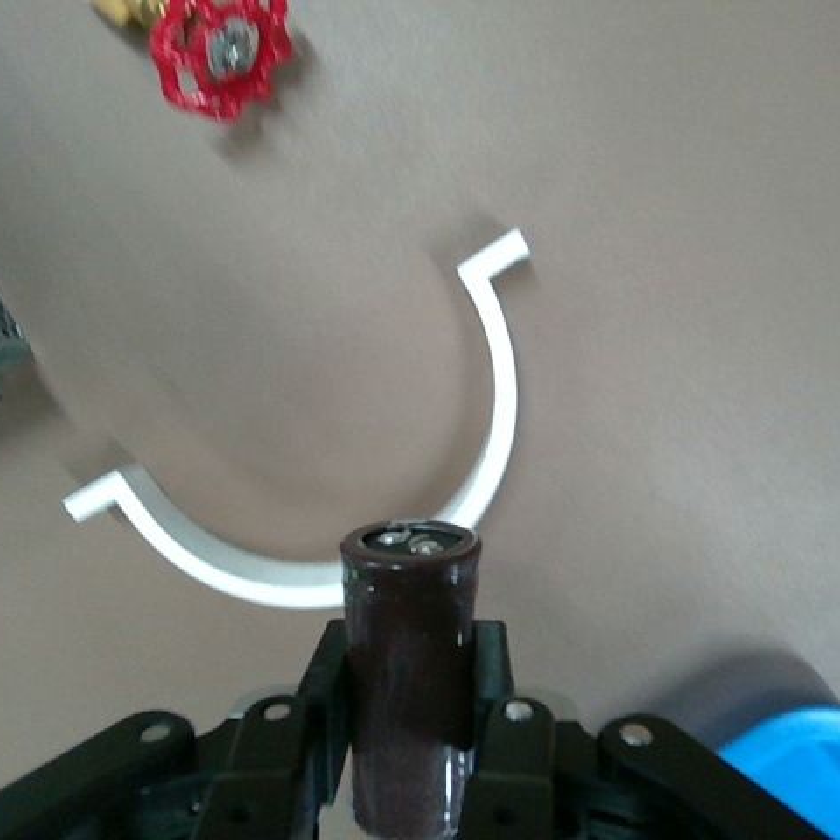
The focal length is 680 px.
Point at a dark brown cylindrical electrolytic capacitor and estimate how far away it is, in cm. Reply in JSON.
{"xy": [410, 573], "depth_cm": 13.0}
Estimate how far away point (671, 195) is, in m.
0.254
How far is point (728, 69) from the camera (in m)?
0.245
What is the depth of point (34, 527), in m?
0.283
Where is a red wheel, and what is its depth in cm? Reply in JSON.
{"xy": [219, 44], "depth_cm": 21.3}
